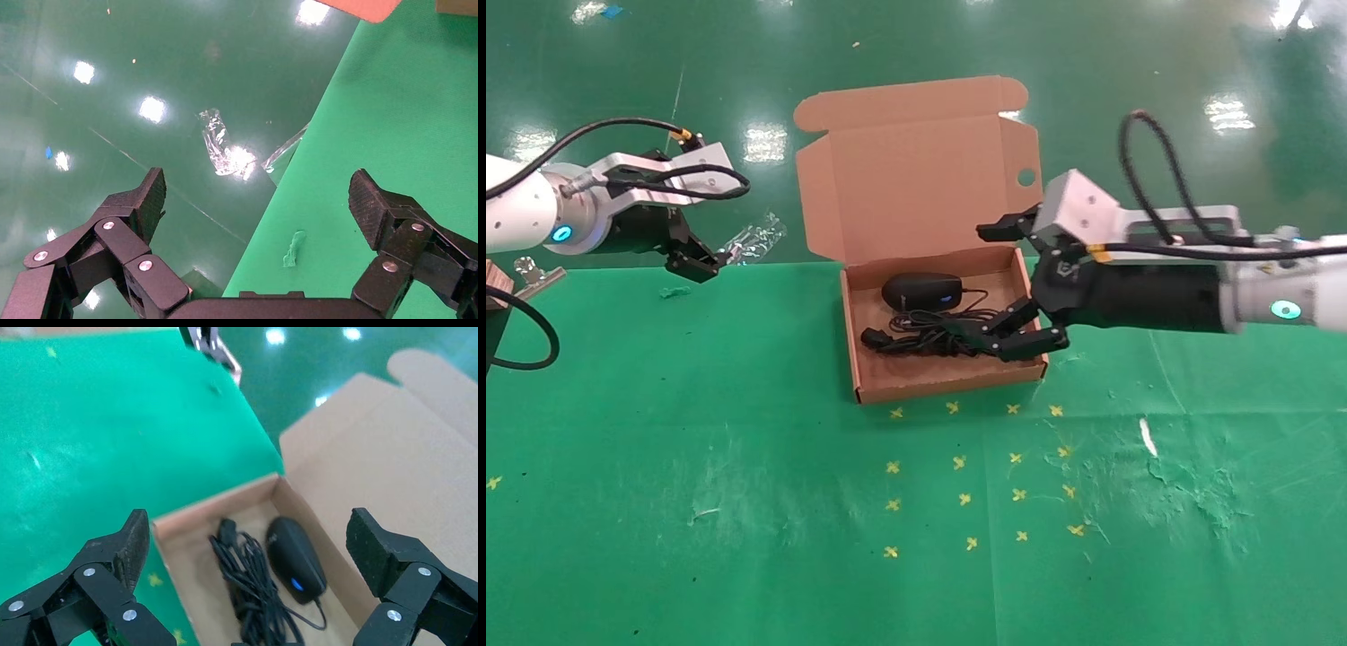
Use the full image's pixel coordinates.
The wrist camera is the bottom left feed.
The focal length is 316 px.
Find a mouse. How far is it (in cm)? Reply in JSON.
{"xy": [295, 560], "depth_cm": 35.4}
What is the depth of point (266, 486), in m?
0.40
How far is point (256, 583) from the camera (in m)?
0.35
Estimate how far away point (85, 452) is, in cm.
43.3
